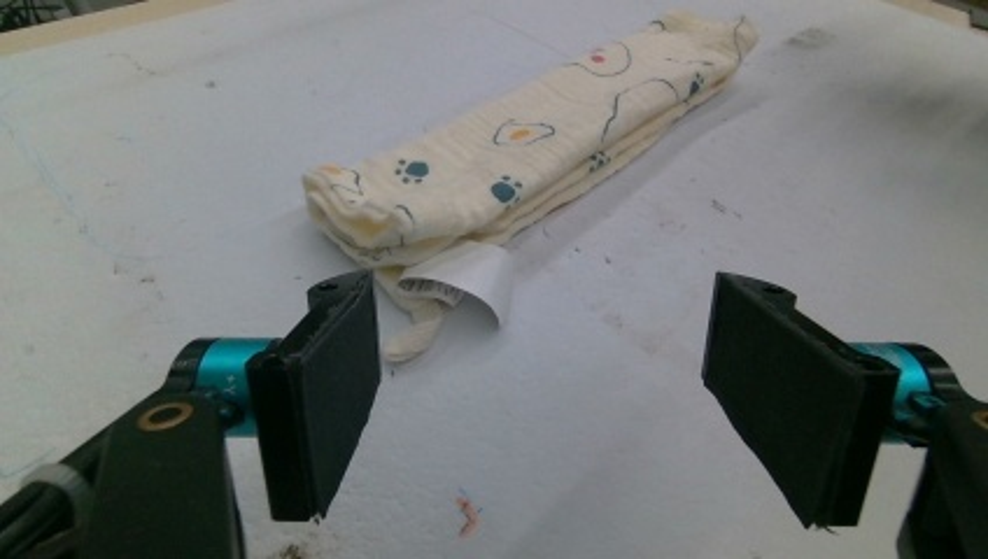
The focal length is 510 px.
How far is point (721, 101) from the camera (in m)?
0.332
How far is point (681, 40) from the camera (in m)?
0.328
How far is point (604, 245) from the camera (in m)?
0.230
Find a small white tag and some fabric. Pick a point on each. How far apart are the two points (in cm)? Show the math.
Small white tag: pixel (471, 271), depth ≈ 18.7 cm
Fabric: pixel (467, 182), depth ≈ 20.6 cm
Gap across the image ≈ 3.6 cm
Depth gap = 20.6 - 18.7 = 1.9 cm
Distance = sqrt(gap across the image^2 + depth gap^2) = sqrt(3.6^2 + 1.9^2) = 4.1 cm
